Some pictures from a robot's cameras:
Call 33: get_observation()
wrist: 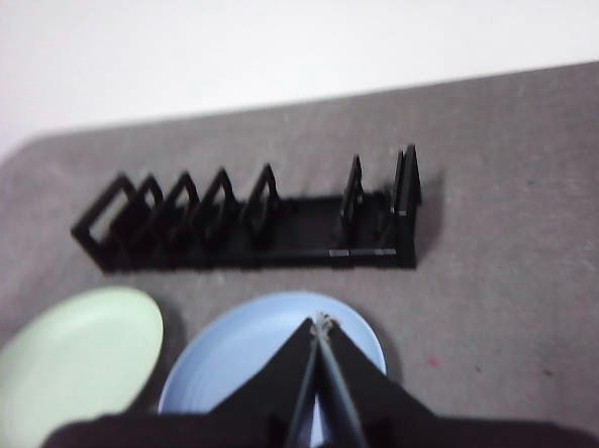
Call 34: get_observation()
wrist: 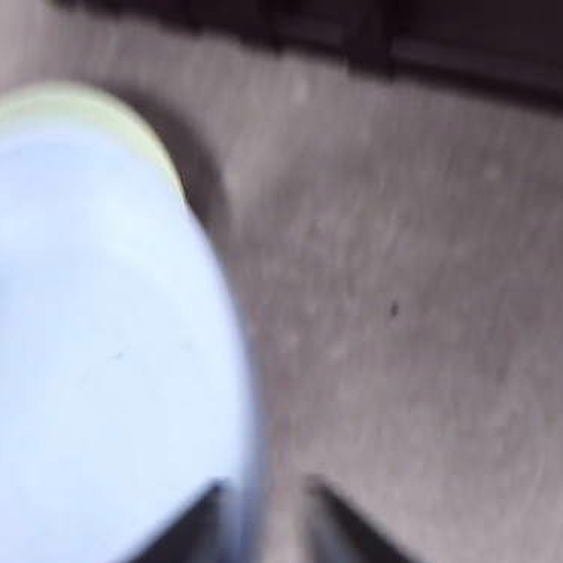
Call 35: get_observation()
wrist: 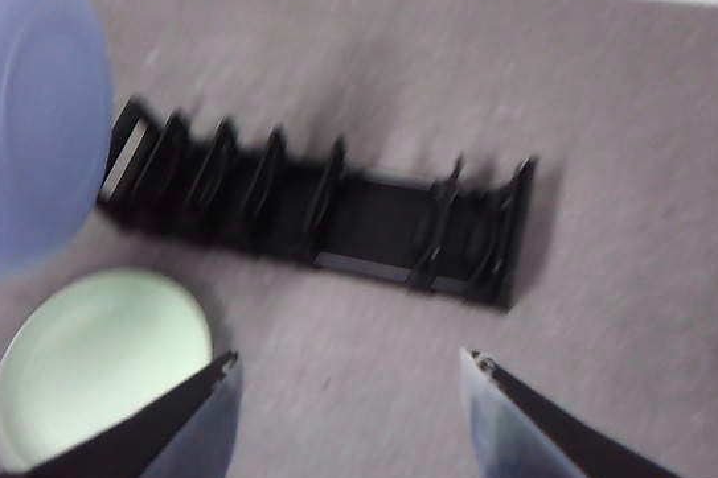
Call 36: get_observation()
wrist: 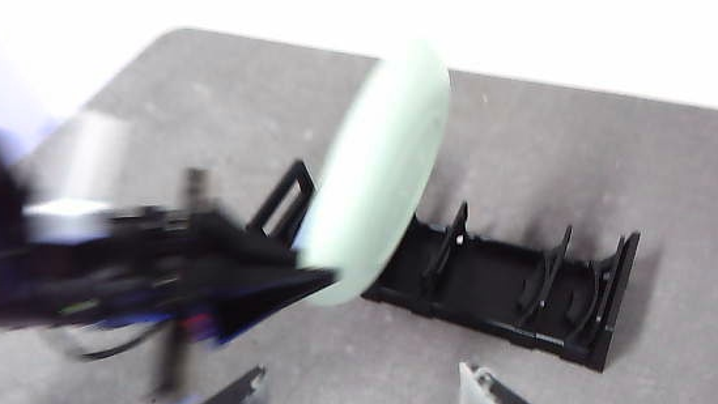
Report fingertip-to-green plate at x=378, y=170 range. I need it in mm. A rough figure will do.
Around 280 mm to the green plate at x=378, y=170.
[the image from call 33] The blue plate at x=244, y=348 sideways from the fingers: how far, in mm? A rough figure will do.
It comes to 78 mm to the left.
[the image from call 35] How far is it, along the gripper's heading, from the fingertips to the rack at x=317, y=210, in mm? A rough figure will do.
Approx. 429 mm.
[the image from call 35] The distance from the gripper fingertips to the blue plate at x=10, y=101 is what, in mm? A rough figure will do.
About 299 mm from the blue plate at x=10, y=101.
